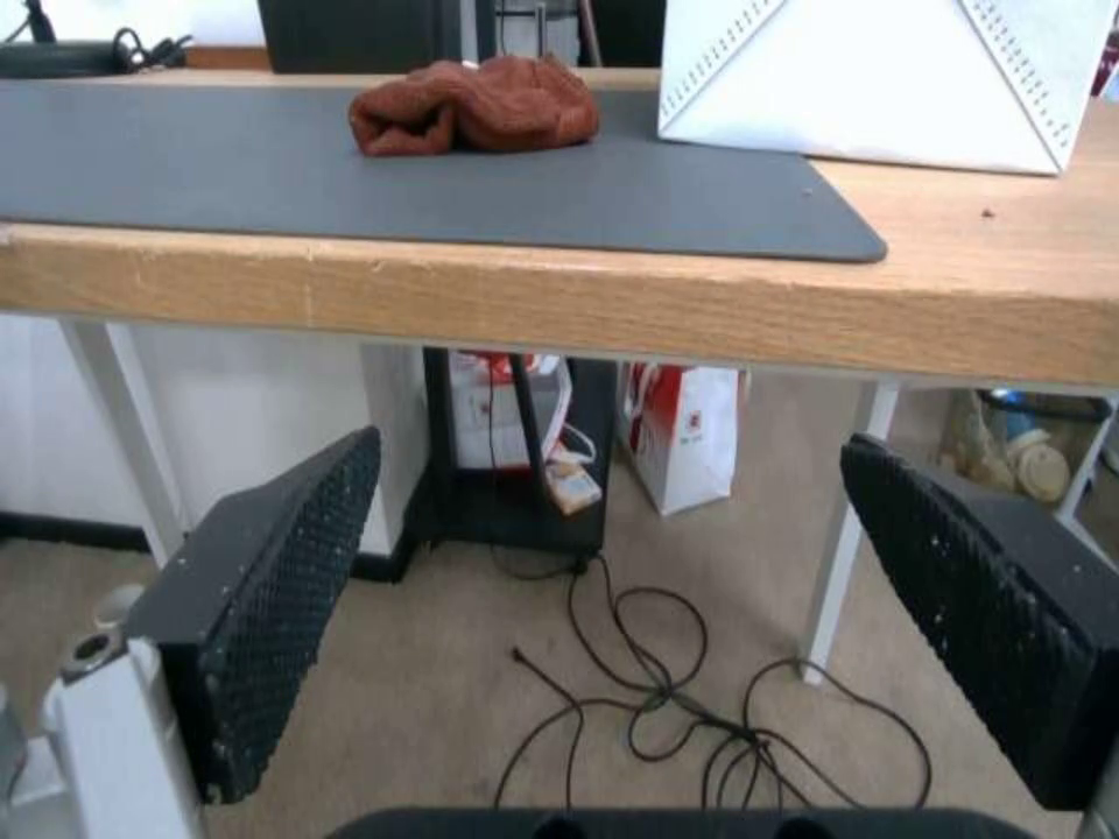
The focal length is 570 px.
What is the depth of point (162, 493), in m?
1.105
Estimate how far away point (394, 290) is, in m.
0.190
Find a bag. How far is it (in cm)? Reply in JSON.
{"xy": [887, 80], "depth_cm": 28.6}
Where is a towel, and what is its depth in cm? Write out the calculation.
Location: (477, 105)
Endpoints: (348, 110), (594, 101)
Span in the image = √((594 − 348)² + (110 − 101)²) = 246 px
Real span ≈ 13.5 cm
Depth = focal length × real span / span in the image = 570 × 13.5 / 246 = 31.3 cm
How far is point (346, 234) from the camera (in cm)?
20.0
